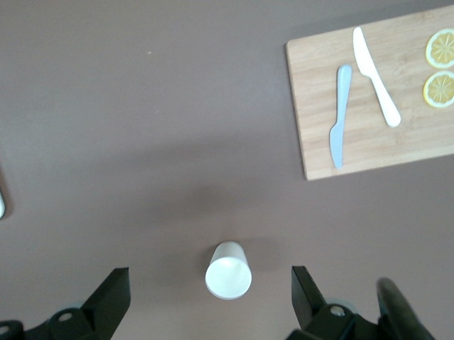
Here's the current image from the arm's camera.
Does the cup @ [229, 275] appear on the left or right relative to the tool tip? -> right
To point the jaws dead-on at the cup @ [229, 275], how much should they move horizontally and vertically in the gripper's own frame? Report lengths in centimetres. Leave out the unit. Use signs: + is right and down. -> (1.5, 14.7)
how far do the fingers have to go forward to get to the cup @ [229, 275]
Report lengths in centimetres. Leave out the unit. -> 27.5
